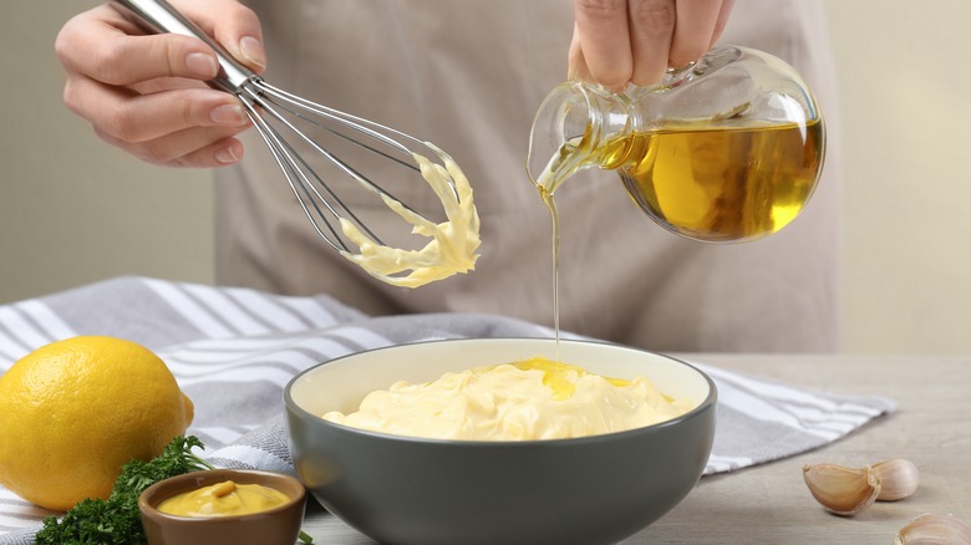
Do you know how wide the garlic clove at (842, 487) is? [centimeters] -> 1.9
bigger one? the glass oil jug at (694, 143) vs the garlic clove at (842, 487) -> glass oil jug
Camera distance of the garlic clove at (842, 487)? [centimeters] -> 65.7
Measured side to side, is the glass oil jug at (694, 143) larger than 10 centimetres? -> No
